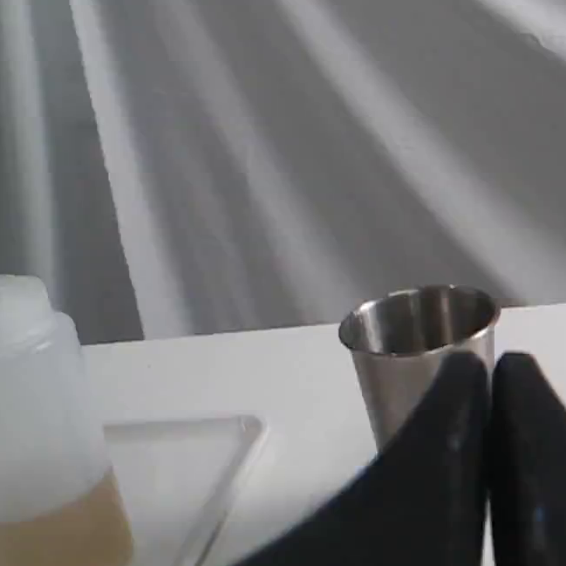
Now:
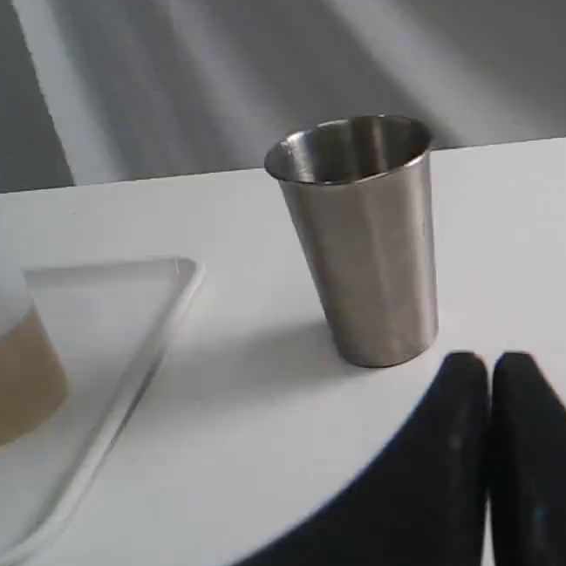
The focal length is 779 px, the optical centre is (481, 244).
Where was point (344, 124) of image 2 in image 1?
[414, 294]
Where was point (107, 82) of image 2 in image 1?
[186, 237]
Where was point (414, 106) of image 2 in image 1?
[472, 261]
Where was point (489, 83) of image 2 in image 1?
[546, 239]
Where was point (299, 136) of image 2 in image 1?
[370, 305]
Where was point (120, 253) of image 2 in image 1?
[190, 409]
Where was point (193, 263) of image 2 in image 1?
[259, 422]
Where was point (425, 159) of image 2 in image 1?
[491, 328]
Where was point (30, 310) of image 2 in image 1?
[107, 471]
